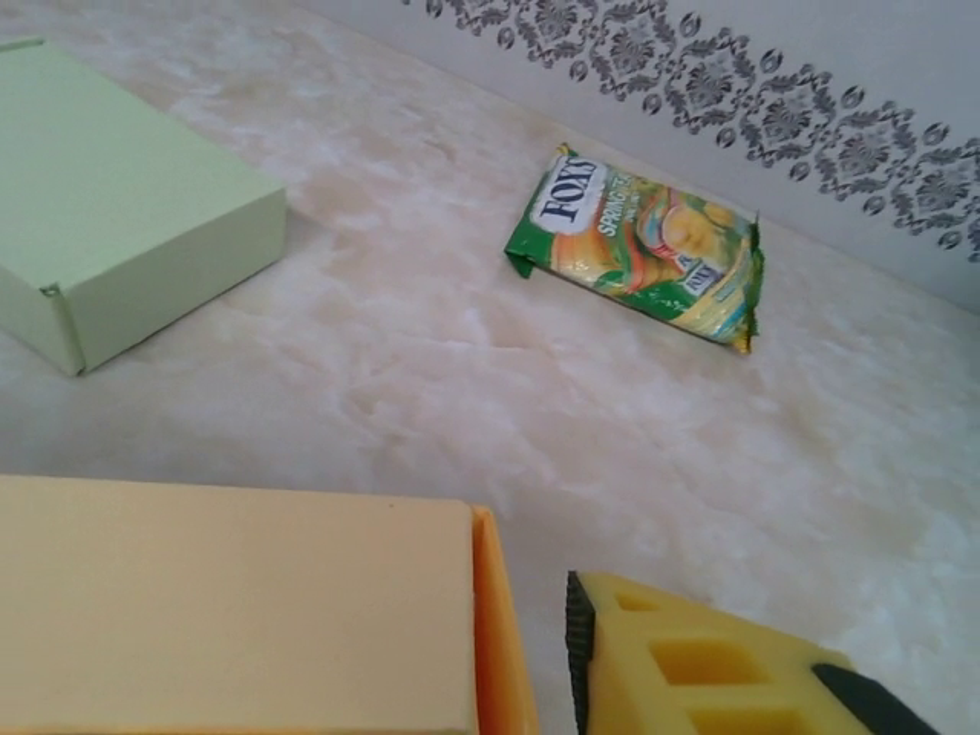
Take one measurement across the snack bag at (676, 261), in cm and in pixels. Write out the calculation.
Actual span ≈ 14.0 cm
Opposite edges: (530, 205), (758, 293)
Span in the image = √((758 − 530)² + (293 − 205)²) = 244 px
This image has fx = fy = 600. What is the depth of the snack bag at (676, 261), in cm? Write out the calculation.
Distance from the camera = focal length × actual span ÷ span in the image = 600 × 14.0 ÷ 244 = 34.4 cm
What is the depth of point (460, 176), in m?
0.38
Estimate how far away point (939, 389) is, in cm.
37.6
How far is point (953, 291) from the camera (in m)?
0.46
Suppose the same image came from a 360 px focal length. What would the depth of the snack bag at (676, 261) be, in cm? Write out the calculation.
Distance from the camera = focal length × actual span ÷ span in the image = 360 × 14.0 ÷ 244 = 20.7 cm
